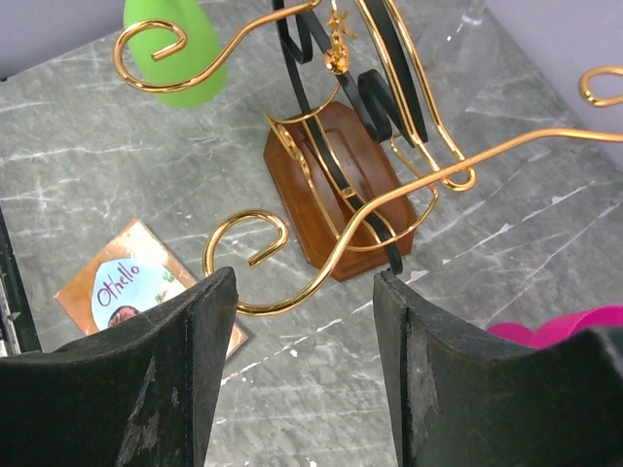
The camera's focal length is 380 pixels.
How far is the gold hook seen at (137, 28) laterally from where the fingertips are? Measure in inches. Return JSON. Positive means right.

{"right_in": -3.6}

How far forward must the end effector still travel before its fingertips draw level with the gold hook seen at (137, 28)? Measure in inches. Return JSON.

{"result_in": 4.9}

